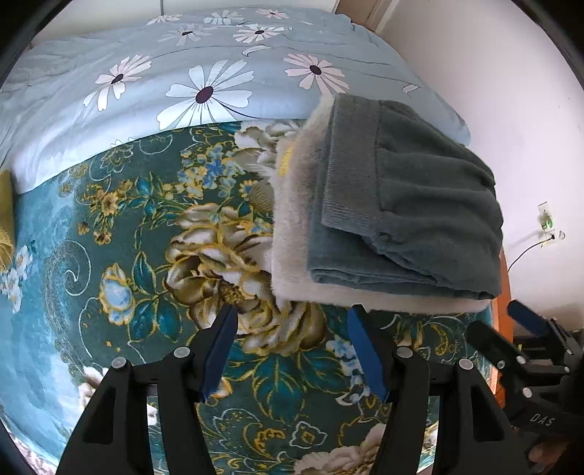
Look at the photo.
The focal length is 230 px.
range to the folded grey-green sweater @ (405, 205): 6.3 in.
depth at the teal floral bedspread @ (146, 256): 11.0 in.
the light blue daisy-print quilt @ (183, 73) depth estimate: 12.0 in.
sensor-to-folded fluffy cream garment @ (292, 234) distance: 8.2 in.
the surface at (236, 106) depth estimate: 12.9 in.
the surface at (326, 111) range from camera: 8.1 in.
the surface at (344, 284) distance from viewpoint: 7.9 in.
